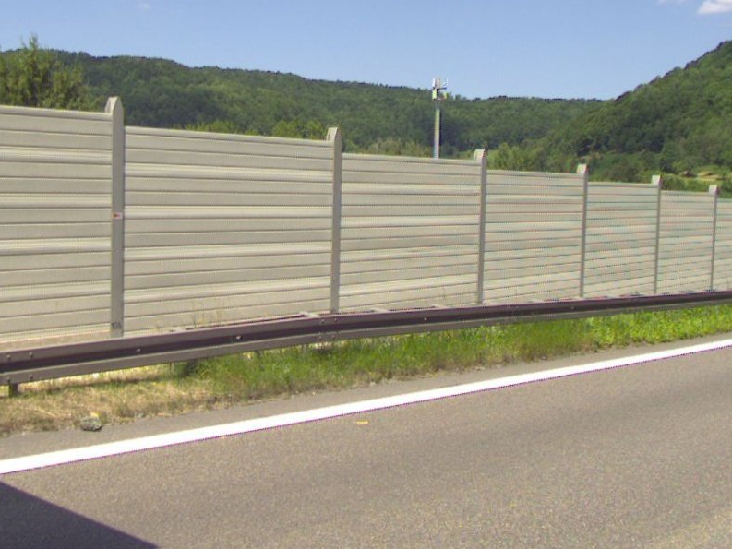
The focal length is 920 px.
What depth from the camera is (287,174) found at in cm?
1290

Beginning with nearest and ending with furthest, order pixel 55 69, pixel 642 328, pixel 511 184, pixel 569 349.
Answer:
pixel 569 349 < pixel 642 328 < pixel 511 184 < pixel 55 69

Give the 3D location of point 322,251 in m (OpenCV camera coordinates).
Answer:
(-0.66, -0.33, 13.57)

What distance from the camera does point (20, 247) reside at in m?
9.68

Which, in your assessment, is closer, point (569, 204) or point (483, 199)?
point (483, 199)

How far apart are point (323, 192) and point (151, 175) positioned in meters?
3.19

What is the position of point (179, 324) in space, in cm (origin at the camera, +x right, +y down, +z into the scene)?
(-194, 51, 942)

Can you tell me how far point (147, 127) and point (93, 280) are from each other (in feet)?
6.35

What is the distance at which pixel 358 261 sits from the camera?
46.7 ft

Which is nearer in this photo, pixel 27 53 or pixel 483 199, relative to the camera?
pixel 483 199

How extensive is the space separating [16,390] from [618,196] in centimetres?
1615

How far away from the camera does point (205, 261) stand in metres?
11.8

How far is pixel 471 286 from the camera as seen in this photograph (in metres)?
16.7

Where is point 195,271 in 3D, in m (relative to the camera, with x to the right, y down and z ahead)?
(-2.20, -0.03, 11.66)

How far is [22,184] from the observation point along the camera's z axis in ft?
31.6

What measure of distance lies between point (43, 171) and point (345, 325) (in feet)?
12.9

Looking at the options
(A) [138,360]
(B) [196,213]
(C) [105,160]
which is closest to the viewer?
(A) [138,360]

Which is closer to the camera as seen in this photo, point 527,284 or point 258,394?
point 258,394

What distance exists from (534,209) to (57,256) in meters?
10.6

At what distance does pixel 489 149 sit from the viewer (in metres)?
16.8

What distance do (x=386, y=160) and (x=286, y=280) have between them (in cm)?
278

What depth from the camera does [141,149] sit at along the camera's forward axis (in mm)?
10857

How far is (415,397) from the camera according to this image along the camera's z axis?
31.5 feet
